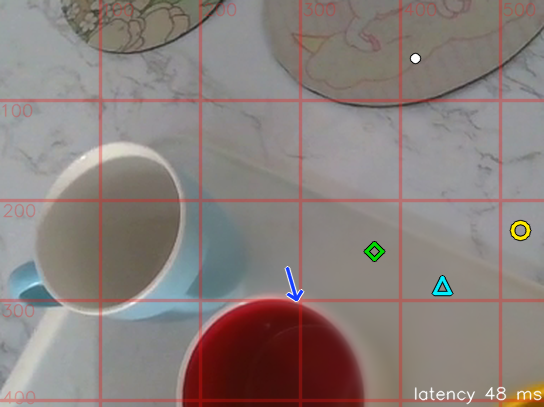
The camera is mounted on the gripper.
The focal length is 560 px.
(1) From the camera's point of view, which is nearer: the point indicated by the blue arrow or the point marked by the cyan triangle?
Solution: point indicated by the blue arrow
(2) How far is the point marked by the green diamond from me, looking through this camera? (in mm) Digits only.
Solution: 312
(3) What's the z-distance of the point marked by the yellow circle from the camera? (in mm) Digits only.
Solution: 295
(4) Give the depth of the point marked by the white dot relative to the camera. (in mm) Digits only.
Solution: 341
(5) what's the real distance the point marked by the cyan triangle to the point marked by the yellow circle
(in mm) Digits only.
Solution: 48
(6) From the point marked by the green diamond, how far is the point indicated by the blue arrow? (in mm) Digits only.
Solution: 90
